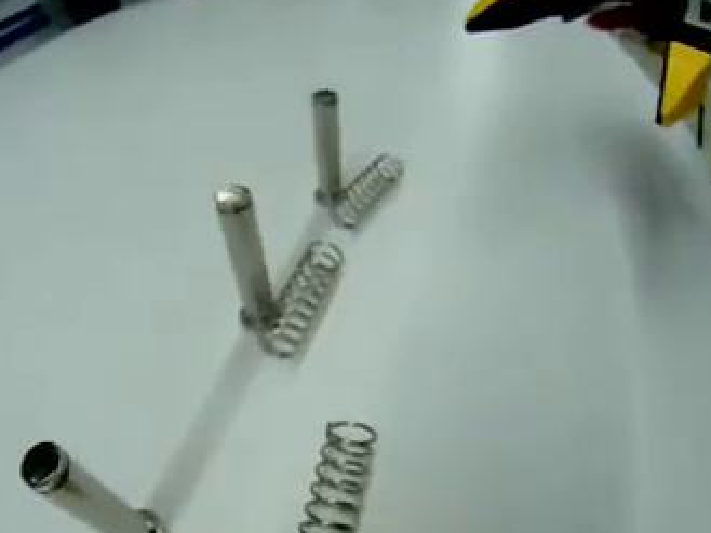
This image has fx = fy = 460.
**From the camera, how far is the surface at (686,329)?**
17.2 cm

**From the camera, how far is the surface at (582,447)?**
13.4 cm

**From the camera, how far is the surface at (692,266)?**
20.4 cm

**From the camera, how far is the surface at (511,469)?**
13.0 cm

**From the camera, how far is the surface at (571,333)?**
17.0 cm

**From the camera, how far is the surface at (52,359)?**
16.0 cm

